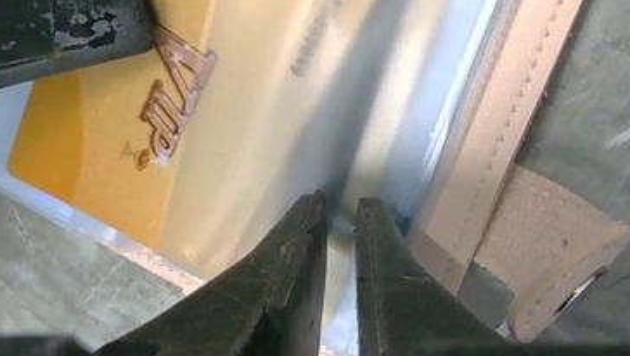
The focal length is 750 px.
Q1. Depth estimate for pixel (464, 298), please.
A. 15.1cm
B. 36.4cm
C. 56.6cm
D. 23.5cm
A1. A

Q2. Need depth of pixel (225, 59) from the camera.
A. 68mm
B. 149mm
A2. B

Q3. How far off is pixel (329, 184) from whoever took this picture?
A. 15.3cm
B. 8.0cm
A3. A

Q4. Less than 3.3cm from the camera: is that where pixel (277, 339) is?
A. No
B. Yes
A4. A

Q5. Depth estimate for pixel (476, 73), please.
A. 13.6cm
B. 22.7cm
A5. A

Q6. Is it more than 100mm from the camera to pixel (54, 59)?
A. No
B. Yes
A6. B

